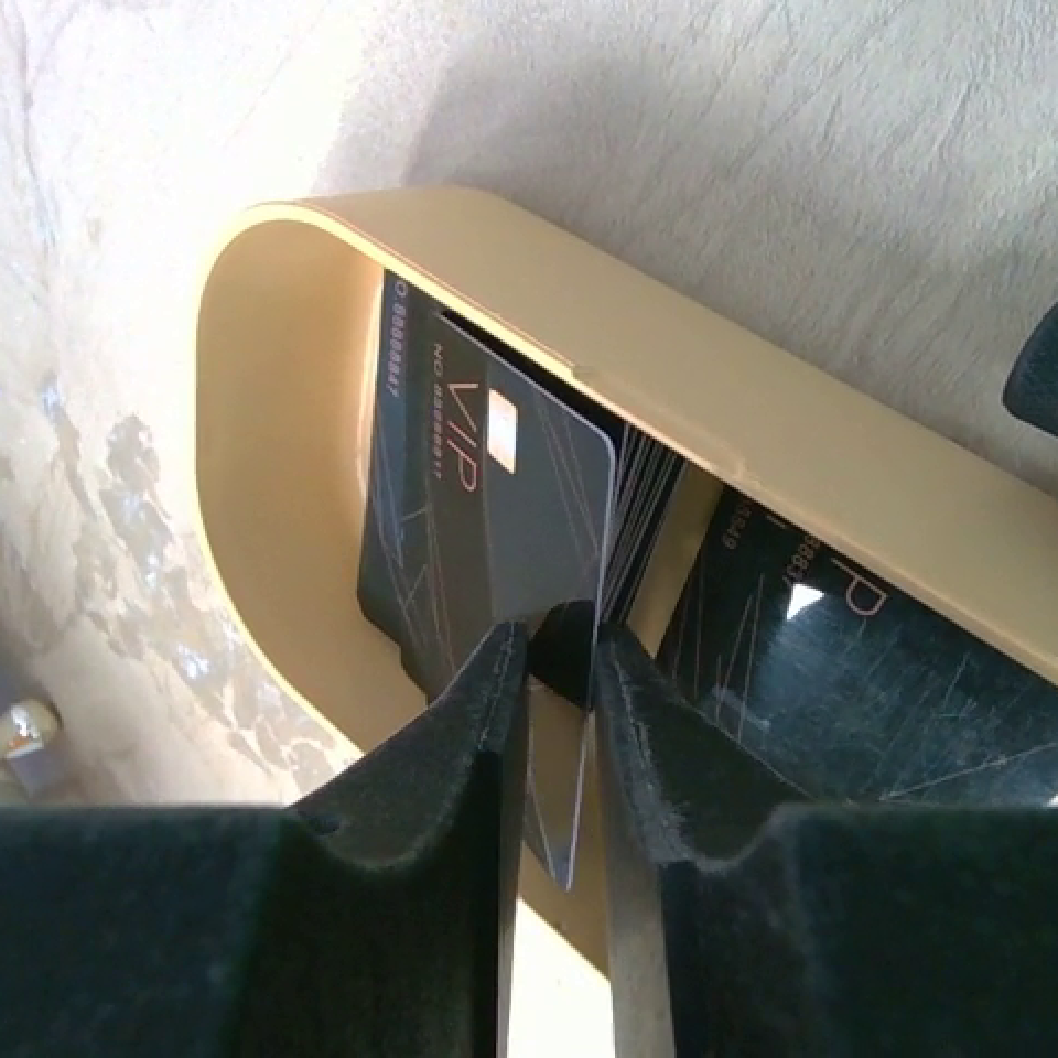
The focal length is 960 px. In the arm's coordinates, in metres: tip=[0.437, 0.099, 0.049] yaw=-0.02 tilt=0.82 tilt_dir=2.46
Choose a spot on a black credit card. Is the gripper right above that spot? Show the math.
Black credit card: pixel (490, 497)
Where the gripper would land: (563, 641)
Offset right in the picture ≈ -0.019 m
Offset up in the picture ≈ 0.018 m
Picture right, in the arm's axes = (cos(yaw), sin(yaw)) = (cos(-0.02), sin(-0.02)) = (1.000, -0.020)
Picture up, in the arm's axes = (-sin(yaw), cos(yaw)) = (0.020, 1.000)
Move = offset right × picture right + offset up × picture up = -0.019 × (1.000, -0.020) + 0.018 × (0.020, 1.000) = (-0.019, 0.018) m
Target = tip + move = (0.437, 0.099) + (-0.019, 0.018) = (0.418, 0.117) m
Distance to move = √((-0.019)² + 0.018²) = 0.026 m
Lined up (within 0.02 m)? 0.026 ≥ 0.02, so no
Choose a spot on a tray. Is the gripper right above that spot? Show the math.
Tray: pixel (281, 419)
Where the gripper would land: (563, 641)
Offset right in the picture ≈ -0.079 m
Offset up in the picture ≈ 0.018 m
Picture right, in the arm's axes = (cos(yaw), sin(yaw)) = (cos(-0.02), sin(-0.02)) = (1.000, -0.020)
Picture up, in the arm's axes = (-sin(yaw), cos(yaw)) = (0.020, 1.000)
Move = offset right × picture right + offset up × picture up = -0.079 × (1.000, -0.020) + 0.018 × (0.020, 1.000) = (-0.079, 0.020) m
Target = tip + move = (0.437, 0.099) + (-0.079, 0.020) = (0.358, 0.119) m
Distance to move = √((-0.079)² + 0.020²) = 0.081 m
Lined up (within 0.02 m)? 0.081 ≥ 0.02, so no
